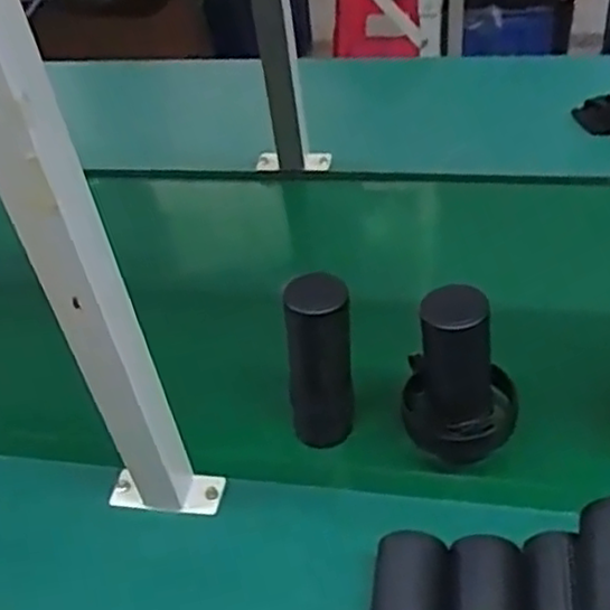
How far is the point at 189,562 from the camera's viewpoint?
2.198 ft

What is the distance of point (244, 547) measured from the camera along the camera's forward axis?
66.4 cm

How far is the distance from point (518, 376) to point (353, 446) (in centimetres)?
24.6

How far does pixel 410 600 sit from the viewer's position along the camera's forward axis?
548mm

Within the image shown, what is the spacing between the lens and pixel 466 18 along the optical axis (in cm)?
253.1

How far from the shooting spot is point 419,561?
0.57 meters

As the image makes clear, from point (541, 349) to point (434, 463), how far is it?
23.9cm

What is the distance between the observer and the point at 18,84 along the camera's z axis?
1.389 feet

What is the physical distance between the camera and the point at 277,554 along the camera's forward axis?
653mm

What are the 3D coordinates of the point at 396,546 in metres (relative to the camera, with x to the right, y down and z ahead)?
(0.069, 0.183, 0.580)

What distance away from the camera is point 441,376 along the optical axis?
707 millimetres

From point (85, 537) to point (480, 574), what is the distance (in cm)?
34.9

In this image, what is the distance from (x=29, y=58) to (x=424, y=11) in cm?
154.1

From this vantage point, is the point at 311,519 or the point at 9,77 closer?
the point at 9,77

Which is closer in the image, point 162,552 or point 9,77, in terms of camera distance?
point 9,77

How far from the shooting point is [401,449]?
2.403ft

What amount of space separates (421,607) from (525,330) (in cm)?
41.5

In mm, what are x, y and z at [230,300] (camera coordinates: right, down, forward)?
(-81, -3, 857)

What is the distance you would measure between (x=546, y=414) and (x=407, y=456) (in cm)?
21.2

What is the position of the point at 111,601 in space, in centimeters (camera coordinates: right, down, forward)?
(-16.6, 25.5, 66.1)
